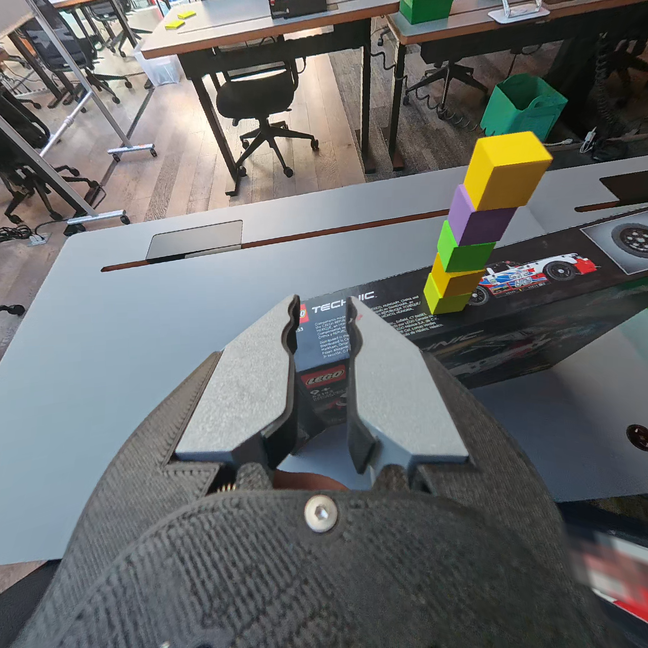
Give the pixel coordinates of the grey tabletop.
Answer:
[140, 333]

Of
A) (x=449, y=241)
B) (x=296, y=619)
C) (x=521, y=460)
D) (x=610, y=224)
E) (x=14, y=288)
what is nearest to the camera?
(x=296, y=619)

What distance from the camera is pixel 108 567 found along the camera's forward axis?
45mm

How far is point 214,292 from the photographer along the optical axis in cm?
62.1

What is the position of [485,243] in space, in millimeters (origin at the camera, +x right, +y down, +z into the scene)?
(100, -50, 168)

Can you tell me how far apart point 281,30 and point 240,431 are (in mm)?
1826

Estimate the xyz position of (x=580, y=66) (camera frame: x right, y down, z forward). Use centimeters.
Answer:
(157.5, -157.9, 167.1)

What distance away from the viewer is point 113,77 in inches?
127.97

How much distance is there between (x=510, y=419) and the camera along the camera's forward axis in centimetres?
41.8

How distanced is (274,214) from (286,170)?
1.54 m

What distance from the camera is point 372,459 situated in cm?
7.2

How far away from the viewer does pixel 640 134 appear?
6.118 ft

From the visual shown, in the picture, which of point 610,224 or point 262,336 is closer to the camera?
point 262,336

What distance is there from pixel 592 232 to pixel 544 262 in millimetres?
59

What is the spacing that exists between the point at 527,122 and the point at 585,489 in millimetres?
2267

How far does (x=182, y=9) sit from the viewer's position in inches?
61.62

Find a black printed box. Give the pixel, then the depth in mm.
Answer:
(525,315), 237 mm

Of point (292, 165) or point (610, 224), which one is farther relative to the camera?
point (292, 165)

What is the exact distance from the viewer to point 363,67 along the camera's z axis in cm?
164.9
